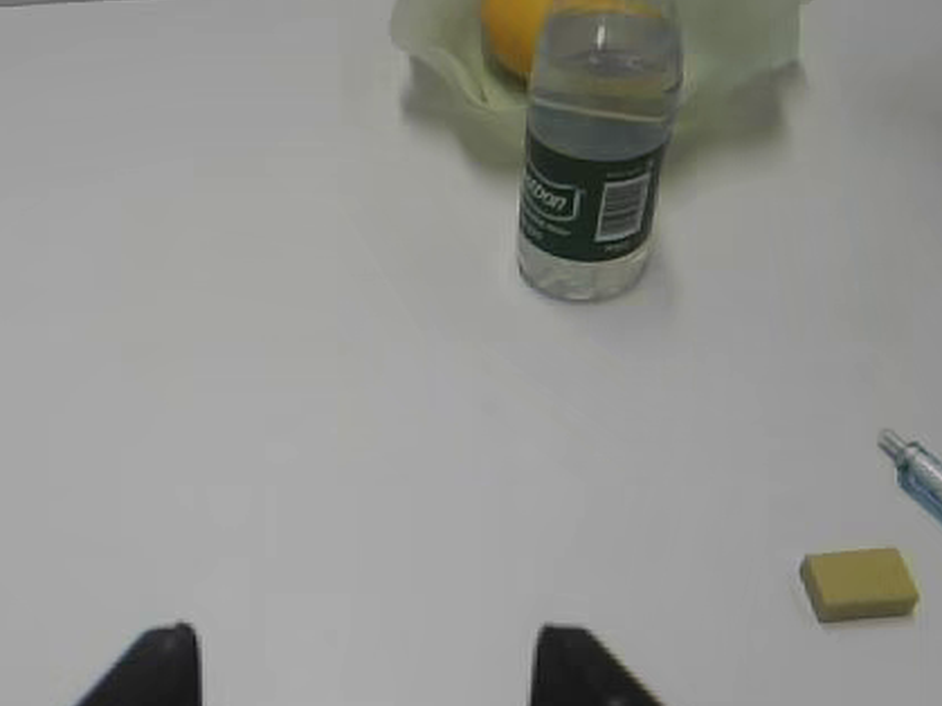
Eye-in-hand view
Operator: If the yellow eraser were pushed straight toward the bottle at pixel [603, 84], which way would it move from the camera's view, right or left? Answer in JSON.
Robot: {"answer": "left"}
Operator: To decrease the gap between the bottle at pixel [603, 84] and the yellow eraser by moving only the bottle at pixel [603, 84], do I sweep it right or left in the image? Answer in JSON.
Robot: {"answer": "right"}
